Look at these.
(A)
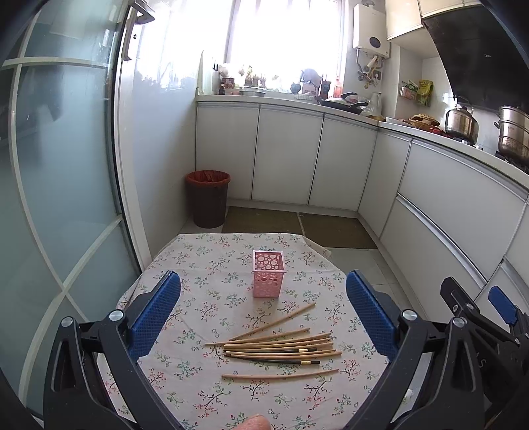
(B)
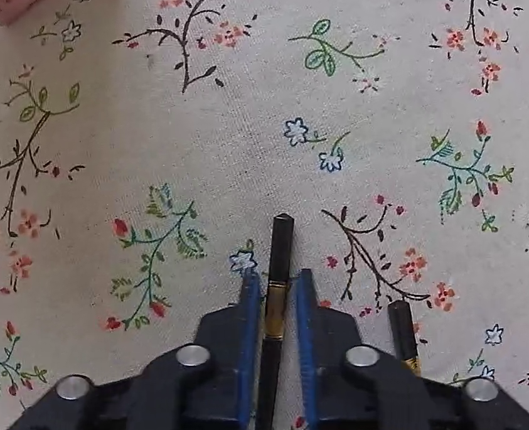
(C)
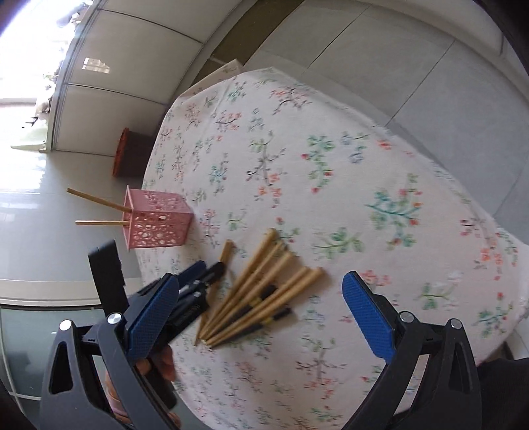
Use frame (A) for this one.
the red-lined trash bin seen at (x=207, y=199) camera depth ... 111.5 cm
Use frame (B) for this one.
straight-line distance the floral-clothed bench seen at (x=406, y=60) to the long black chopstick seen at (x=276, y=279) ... 9.4 cm
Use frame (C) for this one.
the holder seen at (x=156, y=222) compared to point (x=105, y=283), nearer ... point (x=105, y=283)
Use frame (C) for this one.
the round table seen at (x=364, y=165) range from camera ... 14.4 cm
